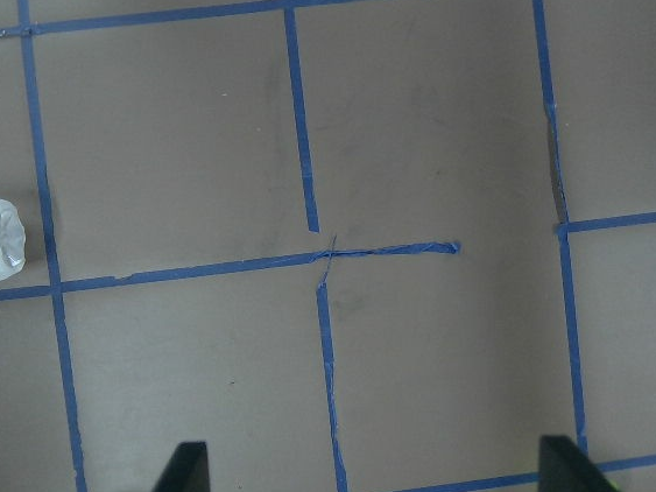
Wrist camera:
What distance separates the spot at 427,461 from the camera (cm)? Somewhere near 52.2 centimeters.
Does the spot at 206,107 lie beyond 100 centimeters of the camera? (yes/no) No
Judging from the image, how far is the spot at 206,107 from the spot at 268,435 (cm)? Best guess: 31.5 centimeters.
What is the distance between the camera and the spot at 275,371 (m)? Looks like 0.514 meters.
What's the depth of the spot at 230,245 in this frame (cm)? Its depth is about 51.0 centimeters.
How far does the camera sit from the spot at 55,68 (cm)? Around 49.9 centimeters.
